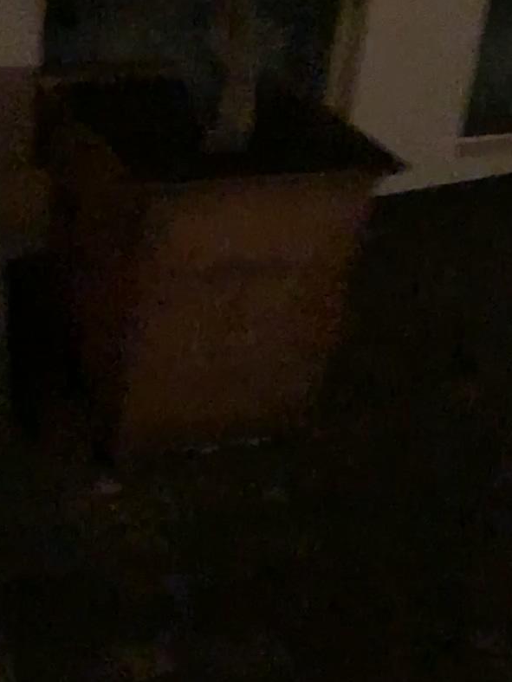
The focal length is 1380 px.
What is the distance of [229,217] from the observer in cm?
223

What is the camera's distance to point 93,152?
2334mm

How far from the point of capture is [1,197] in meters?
2.22

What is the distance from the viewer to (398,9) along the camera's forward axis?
3023 mm

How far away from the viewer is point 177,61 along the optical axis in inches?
107

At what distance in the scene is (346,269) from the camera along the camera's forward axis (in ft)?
9.57

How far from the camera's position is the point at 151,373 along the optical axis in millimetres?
2321

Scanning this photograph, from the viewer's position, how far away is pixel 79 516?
93.6 inches
